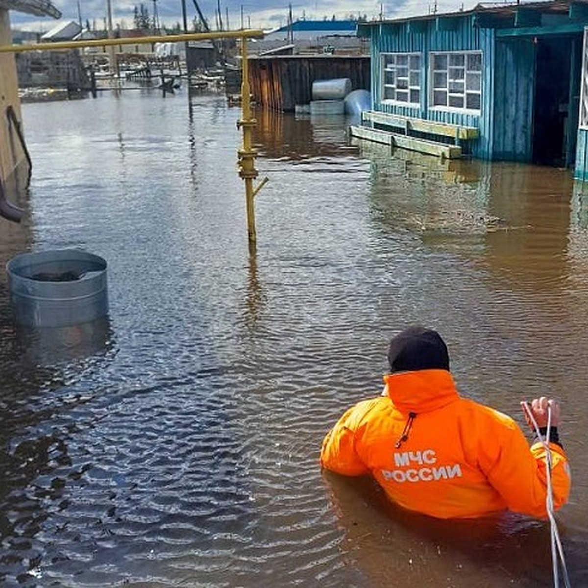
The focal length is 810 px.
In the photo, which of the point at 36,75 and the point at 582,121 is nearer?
the point at 582,121

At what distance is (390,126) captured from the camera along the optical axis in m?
21.7

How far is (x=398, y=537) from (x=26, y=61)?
2301 inches

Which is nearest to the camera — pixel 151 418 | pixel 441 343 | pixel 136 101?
pixel 441 343

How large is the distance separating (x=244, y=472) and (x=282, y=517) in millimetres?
518

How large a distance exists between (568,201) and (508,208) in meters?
1.19

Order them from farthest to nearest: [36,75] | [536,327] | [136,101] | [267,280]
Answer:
[36,75] → [136,101] → [267,280] → [536,327]

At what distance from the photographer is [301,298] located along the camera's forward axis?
7.89 m

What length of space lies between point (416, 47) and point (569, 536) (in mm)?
17793

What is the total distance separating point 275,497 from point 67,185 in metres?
12.1

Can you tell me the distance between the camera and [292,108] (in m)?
34.0

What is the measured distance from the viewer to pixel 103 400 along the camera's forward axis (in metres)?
5.69

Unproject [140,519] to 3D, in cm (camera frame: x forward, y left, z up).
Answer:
(421, 79, -117)

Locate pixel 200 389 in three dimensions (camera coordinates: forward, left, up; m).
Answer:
(5.86, 0.67, -0.69)

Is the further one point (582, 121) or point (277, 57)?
point (277, 57)

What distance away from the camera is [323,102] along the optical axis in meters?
32.3

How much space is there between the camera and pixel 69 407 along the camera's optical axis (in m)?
5.57

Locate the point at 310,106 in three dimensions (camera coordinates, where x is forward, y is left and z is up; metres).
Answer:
(32.38, -0.65, 7.45)

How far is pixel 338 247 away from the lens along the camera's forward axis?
9.86 m

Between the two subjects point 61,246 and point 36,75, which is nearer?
point 61,246

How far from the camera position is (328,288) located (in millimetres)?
8148

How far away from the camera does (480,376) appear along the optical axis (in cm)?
592

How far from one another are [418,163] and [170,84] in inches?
1517
